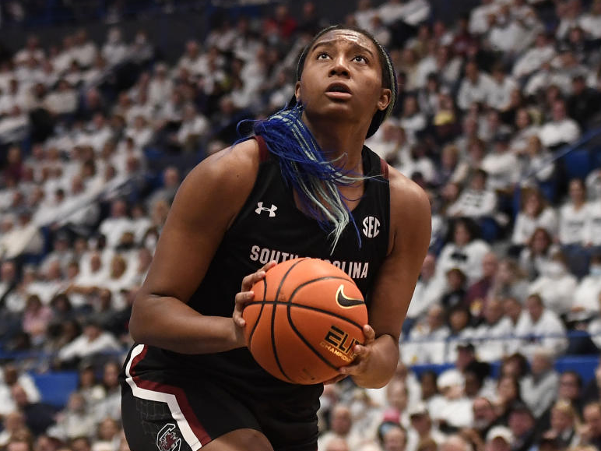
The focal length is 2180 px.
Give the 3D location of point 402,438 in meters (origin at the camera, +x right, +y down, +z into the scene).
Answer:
(0.81, 1.70, 17.46)

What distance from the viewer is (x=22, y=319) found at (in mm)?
28856

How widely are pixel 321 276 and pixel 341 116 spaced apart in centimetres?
101

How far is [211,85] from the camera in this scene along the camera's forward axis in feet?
116

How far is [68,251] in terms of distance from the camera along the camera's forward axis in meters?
31.6

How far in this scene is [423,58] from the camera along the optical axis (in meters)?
29.8

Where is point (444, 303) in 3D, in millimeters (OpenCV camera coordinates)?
(1455, 789, 22099)

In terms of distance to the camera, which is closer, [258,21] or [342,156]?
[342,156]

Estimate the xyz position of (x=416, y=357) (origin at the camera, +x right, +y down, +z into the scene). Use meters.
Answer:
(1.12, 1.28, 21.23)

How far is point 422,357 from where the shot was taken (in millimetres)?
21179

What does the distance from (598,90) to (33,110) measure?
1512 cm

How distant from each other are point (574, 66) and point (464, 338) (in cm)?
678

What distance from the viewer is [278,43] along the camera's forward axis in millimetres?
35348

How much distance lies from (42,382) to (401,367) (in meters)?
7.28

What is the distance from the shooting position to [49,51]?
4191 centimetres

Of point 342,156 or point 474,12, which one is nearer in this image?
point 342,156

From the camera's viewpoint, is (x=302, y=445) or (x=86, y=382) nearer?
(x=302, y=445)

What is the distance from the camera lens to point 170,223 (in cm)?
706

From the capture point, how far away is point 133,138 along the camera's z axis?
113 feet

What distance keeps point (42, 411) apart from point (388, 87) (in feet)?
53.4

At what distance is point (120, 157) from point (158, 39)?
24.1 feet

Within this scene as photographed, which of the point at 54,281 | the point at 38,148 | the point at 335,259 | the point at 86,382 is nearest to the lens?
the point at 335,259

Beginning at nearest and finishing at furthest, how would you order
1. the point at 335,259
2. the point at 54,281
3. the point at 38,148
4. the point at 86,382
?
the point at 335,259, the point at 86,382, the point at 54,281, the point at 38,148
